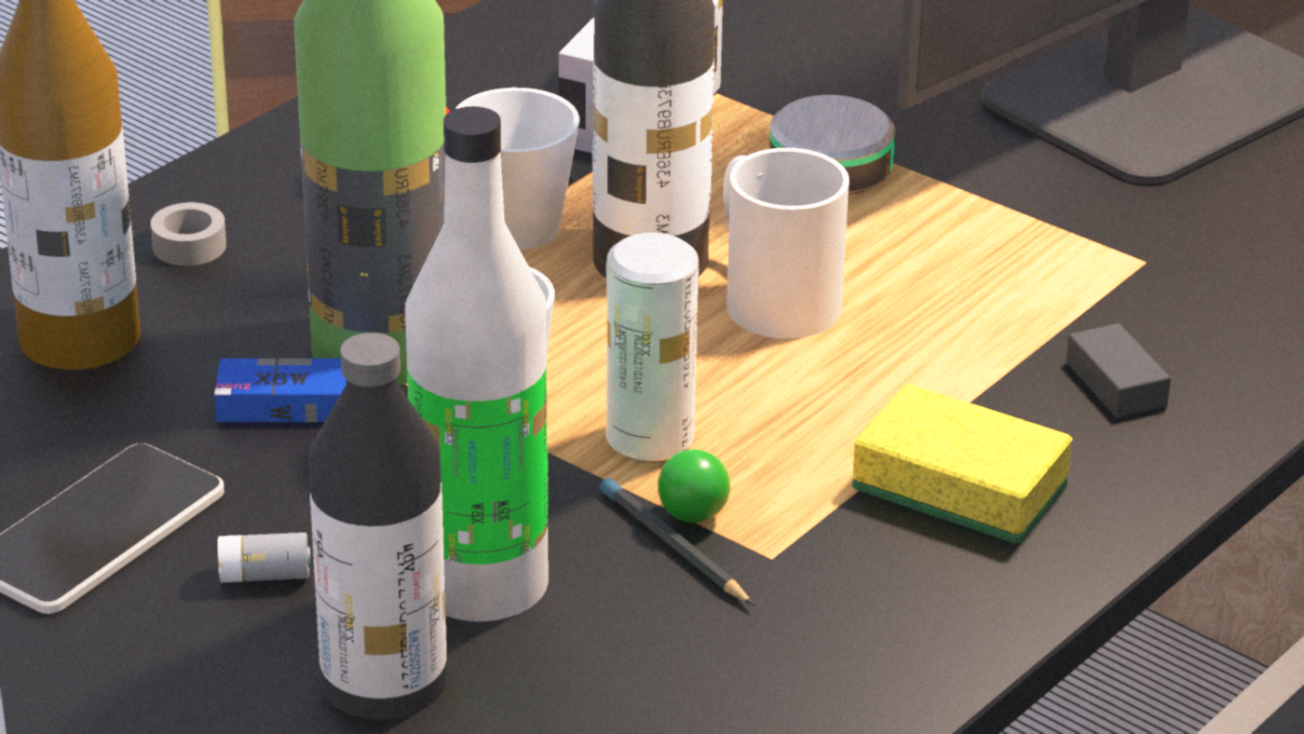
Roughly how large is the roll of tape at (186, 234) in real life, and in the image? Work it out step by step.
Real span: about 4.7 cm
Edges: (152, 234), (224, 234)
Apparent span = 224 - 152 = 72 px
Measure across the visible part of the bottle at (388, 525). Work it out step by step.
Real span: about 6.8 cm
Edges: (312, 528), (442, 523)
Apparent span = sqrt((442 - 312)^2 + (528 - 523)^2) = 130 px
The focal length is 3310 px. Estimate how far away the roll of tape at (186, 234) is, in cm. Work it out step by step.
Depth = focal length * real span / apparent span = 3310 * 4.7 / 72 = 216.1 cm
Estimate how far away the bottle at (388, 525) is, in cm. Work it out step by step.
Depth = focal length * real span / apparent span = 3310 * 6.8 / 130 = 173.1 cm
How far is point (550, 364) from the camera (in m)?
2.069
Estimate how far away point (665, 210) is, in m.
2.109
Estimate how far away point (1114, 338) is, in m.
2.062
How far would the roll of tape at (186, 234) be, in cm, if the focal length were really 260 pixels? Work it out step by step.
Depth = focal length * real span / apparent span = 260 * 4.7 / 72 = 17.0 cm
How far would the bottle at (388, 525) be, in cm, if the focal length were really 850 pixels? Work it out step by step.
Depth = focal length * real span / apparent span = 850 * 6.8 / 130 = 44.5 cm
